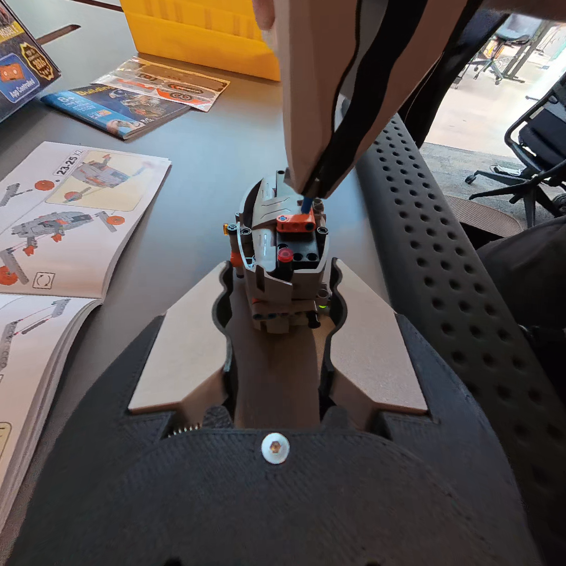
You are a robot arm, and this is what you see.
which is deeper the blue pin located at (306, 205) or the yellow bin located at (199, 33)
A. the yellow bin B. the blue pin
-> A.
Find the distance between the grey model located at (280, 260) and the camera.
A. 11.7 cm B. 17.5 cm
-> A.
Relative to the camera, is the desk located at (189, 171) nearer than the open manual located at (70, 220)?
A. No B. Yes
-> A.
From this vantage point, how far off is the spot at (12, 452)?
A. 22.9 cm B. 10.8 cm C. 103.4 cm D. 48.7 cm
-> B.
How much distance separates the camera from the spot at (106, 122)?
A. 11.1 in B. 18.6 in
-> A.
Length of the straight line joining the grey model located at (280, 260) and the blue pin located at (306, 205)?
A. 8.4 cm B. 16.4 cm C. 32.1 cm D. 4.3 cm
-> D.
